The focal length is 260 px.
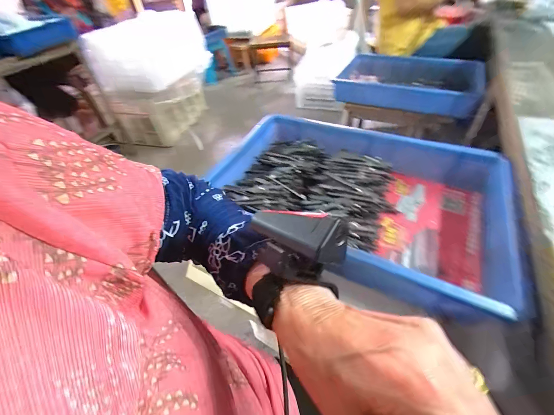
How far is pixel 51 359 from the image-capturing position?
0.375ft

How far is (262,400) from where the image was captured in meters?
0.273

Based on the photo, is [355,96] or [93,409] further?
[355,96]

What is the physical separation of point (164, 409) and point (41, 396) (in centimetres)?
6.5

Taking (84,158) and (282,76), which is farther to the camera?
(282,76)

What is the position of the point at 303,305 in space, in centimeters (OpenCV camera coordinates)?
(1.7, 6.2, 16.5)

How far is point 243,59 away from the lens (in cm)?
229.4

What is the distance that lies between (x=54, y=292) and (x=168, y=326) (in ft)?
0.304

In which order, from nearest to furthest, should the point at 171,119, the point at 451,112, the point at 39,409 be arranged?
the point at 39,409 < the point at 451,112 < the point at 171,119

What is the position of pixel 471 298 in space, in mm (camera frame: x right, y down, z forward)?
(197, 92, 264)

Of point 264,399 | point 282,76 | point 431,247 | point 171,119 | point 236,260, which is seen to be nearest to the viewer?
point 236,260

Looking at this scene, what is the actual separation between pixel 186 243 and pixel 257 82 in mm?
2238

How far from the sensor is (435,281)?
0.282 metres

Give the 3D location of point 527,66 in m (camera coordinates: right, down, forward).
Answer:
(0.533, -0.302, 0.556)

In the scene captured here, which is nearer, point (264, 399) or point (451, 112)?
point (264, 399)

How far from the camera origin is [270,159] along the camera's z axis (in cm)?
49.7

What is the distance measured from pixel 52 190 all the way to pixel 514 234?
44.6cm

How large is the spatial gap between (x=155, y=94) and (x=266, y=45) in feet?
3.858

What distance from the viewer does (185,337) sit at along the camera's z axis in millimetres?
196

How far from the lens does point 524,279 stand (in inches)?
10.72

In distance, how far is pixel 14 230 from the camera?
4.65 inches

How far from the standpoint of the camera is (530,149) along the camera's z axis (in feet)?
1.239
